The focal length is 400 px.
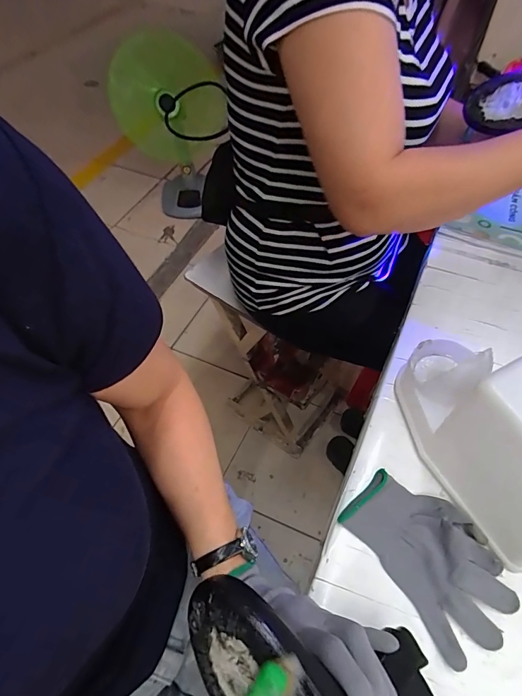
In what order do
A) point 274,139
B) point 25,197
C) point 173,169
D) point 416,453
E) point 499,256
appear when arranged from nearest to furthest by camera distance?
point 25,197, point 416,453, point 274,139, point 499,256, point 173,169

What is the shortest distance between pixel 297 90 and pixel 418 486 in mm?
440

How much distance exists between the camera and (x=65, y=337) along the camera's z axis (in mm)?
184

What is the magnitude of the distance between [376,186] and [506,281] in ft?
1.235

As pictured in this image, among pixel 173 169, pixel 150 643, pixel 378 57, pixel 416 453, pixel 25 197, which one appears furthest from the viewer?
pixel 173 169

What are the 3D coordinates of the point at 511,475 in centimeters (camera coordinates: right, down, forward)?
(22.9, 11.7, 33.4)

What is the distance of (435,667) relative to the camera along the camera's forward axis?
1.072 feet

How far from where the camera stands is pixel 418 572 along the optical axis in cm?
36.7

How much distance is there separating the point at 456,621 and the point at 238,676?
0.234m

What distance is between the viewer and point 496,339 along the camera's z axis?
21.60 inches

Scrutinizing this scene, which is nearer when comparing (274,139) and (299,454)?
(274,139)

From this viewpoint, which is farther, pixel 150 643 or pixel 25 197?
pixel 150 643

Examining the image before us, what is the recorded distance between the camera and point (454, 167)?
0.367 m

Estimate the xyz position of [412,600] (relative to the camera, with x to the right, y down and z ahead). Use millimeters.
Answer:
(149, 248, 359)

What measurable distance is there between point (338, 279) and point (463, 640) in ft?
1.584

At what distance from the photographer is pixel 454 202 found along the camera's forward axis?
0.395m

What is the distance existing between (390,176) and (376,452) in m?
0.294

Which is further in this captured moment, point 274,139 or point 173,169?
point 173,169

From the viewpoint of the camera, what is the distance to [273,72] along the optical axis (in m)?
0.437

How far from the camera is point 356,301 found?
80.3cm

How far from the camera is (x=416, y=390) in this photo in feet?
1.454

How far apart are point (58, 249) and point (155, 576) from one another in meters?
0.327

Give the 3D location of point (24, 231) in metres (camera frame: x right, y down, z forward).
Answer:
(-0.087, -0.042, 0.160)
